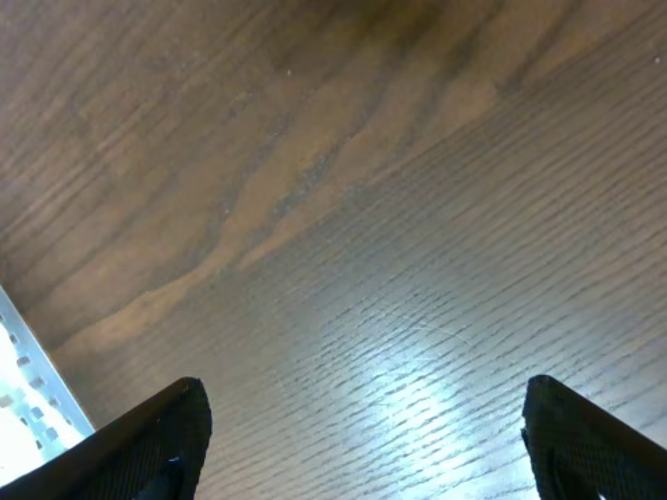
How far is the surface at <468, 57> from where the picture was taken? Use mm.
179 millimetres.
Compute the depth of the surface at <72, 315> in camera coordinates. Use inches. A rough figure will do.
Its depth is about 10 inches.
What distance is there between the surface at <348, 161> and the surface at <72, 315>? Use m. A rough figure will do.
I'd say 0.17 metres.
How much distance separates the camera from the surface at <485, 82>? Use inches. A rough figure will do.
It's roughly 7 inches from the lens.
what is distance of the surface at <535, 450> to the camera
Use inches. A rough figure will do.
Depth: 3 inches.
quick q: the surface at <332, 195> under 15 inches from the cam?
yes
